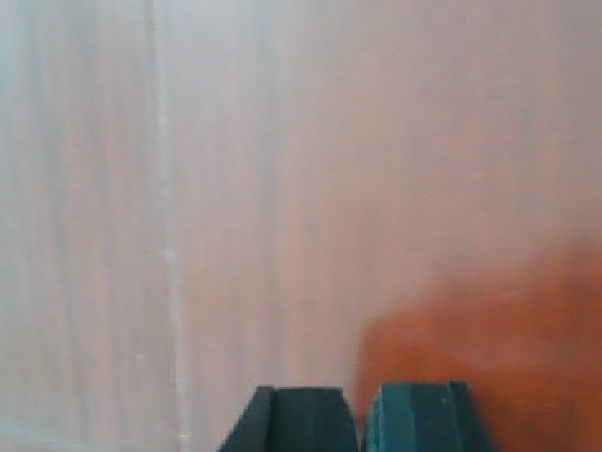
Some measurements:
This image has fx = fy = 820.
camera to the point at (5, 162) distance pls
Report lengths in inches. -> 6.1
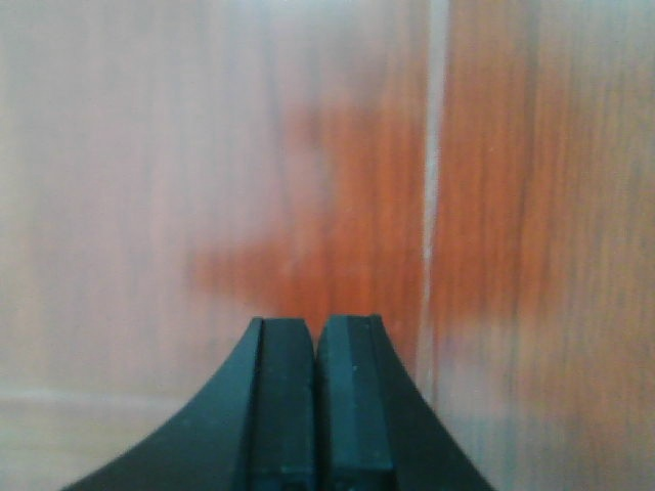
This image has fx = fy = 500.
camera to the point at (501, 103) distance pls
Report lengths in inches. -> 5.5
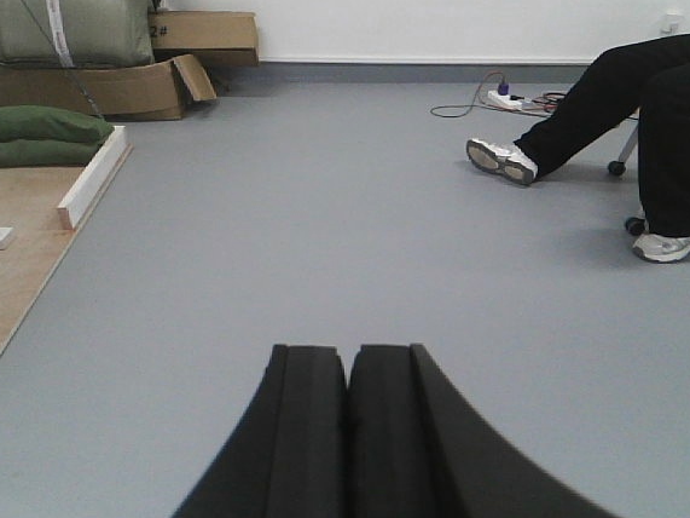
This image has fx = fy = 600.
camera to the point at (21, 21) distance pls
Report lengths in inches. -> 93.8
